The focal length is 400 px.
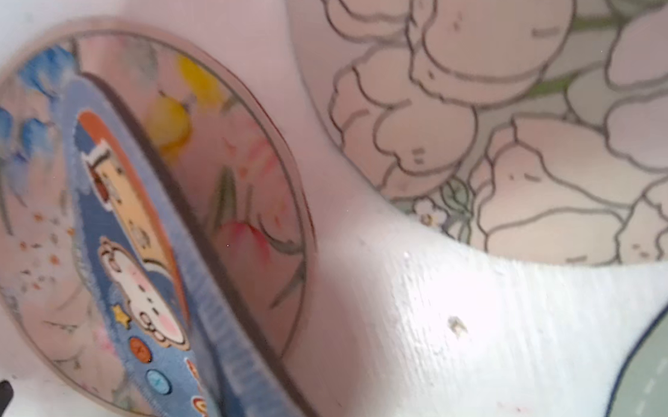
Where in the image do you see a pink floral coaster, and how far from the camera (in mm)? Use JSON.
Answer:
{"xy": [250, 174], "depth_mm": 159}

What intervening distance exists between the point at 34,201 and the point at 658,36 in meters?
0.246

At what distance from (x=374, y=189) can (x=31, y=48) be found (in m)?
0.161

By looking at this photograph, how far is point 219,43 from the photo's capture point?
0.490ft

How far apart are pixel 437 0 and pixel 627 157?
7.3 cm

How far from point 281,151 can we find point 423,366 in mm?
96

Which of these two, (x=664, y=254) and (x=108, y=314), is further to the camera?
(x=108, y=314)

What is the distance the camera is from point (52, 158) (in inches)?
6.74

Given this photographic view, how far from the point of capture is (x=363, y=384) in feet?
0.564

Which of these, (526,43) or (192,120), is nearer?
(526,43)

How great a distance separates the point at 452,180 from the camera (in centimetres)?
14.8

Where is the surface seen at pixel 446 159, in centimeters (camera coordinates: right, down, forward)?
(3.7, -1.6, 14.7)

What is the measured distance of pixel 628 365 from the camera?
153mm

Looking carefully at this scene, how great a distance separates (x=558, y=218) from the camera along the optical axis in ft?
0.480

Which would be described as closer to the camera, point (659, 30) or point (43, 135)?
point (659, 30)

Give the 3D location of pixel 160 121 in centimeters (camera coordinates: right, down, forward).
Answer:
(-7.3, -3.4, 15.9)

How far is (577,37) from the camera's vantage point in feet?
0.438

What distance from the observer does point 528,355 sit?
16.0 centimetres
